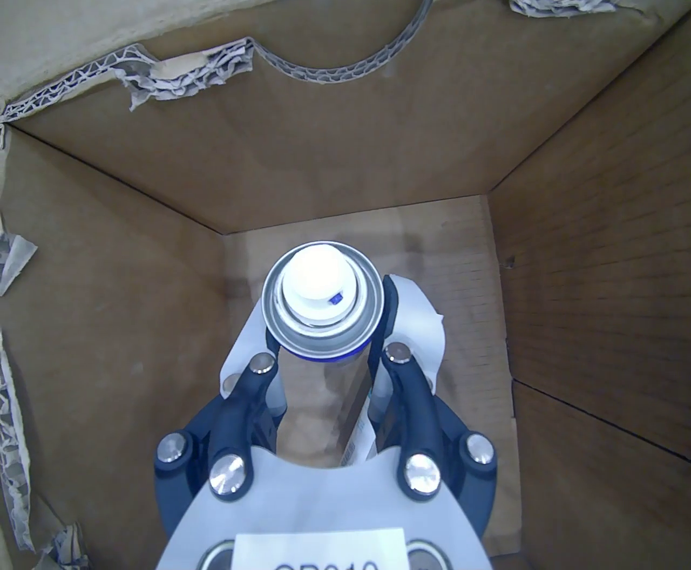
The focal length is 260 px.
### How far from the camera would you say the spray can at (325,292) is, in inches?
3.3 inches

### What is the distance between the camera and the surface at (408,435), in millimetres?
68 millimetres

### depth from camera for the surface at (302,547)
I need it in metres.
0.048 metres

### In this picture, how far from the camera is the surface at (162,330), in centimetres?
14.4 centimetres

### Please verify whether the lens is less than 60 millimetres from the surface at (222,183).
no

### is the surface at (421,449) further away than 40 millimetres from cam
yes

